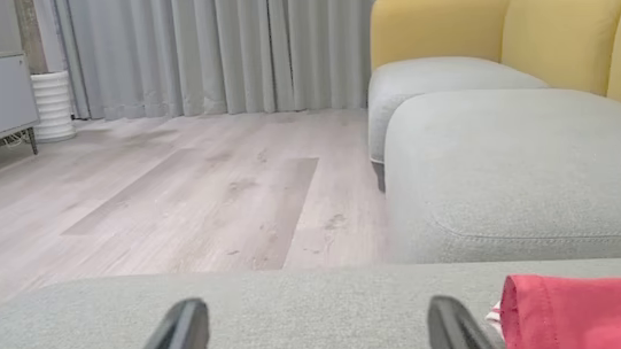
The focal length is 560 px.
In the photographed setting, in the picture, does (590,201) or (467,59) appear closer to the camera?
(590,201)

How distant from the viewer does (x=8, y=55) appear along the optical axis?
2.68m

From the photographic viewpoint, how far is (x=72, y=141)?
3129 millimetres

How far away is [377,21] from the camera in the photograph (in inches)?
113.38

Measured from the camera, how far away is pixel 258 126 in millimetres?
3257

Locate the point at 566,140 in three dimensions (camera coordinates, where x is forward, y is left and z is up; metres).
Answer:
(0.876, -0.393, 0.051)

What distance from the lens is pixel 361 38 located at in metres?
3.65

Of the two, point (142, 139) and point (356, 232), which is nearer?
point (356, 232)

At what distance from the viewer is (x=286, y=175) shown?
7.289 feet

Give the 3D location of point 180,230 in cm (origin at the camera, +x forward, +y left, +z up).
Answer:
(167.0, 38.6, -16.6)

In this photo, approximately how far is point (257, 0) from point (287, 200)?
2.10m

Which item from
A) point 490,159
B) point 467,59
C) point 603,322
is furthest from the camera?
point 467,59

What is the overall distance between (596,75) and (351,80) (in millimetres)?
2170

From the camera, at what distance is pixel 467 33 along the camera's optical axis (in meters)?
2.73

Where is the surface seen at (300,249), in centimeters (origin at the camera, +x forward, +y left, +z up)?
(147.9, 2.8, -19.9)

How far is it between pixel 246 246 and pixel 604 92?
108.5 centimetres

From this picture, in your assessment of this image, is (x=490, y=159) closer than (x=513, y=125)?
Yes

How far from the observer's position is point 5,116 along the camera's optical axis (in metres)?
2.61

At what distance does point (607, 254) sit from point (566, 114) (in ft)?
1.86

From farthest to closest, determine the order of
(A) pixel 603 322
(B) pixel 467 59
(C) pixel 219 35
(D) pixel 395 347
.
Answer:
(C) pixel 219 35
(B) pixel 467 59
(D) pixel 395 347
(A) pixel 603 322

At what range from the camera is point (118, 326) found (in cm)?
38.3

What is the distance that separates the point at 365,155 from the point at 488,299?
2.10 metres

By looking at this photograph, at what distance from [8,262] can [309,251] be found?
2.672 feet
